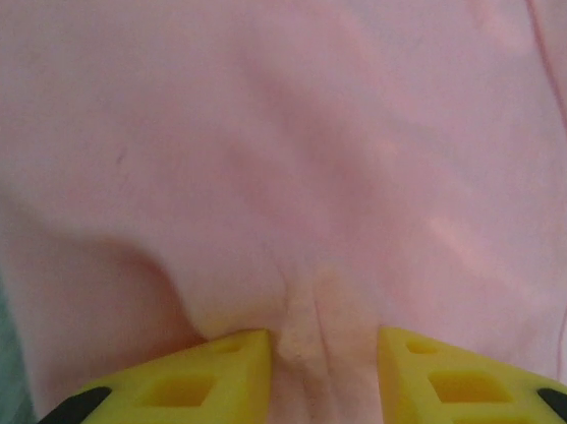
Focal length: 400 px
- What's the spacing between the jaw tips and the pink cloth near <319, 148>?
- 2 inches
